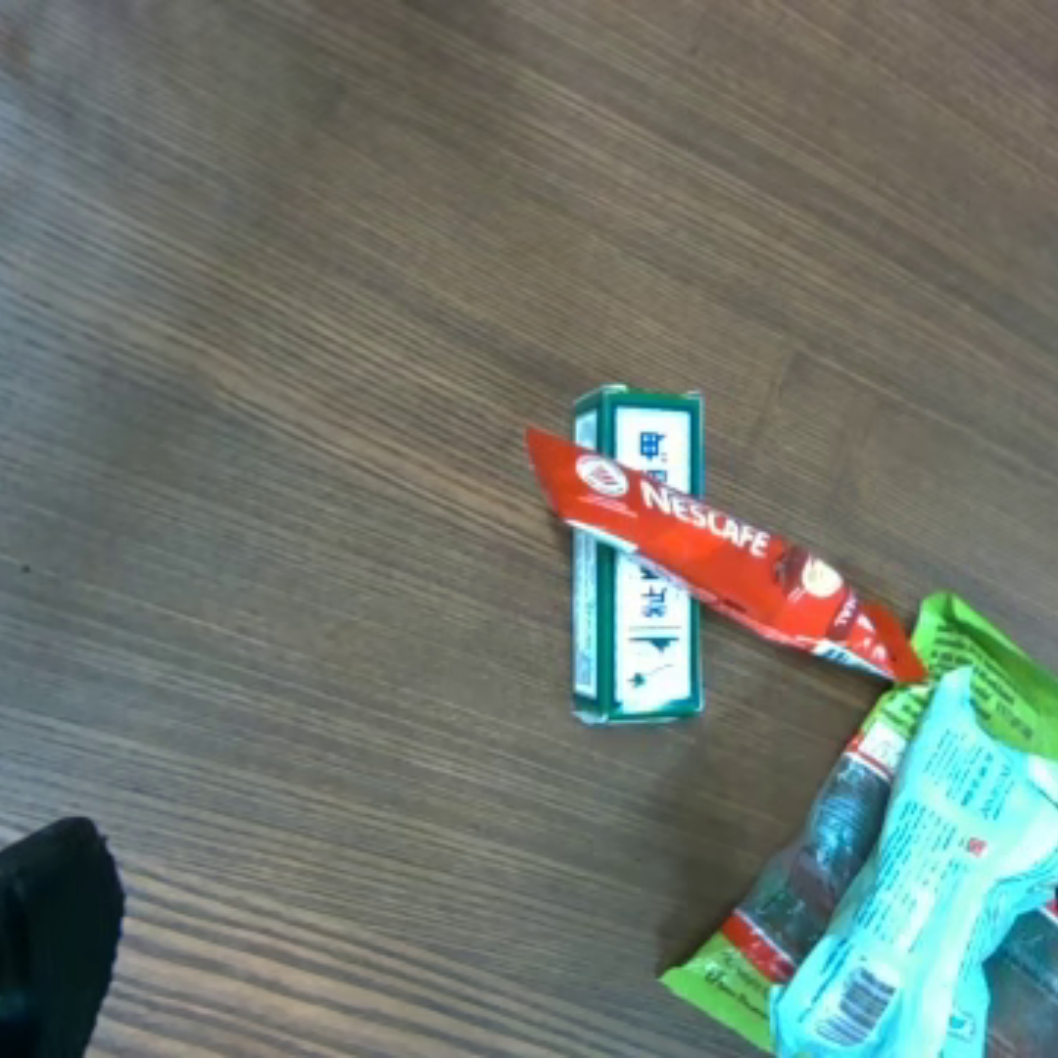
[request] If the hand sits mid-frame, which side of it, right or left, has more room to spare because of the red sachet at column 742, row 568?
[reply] left
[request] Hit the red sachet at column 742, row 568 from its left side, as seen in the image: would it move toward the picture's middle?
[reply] no
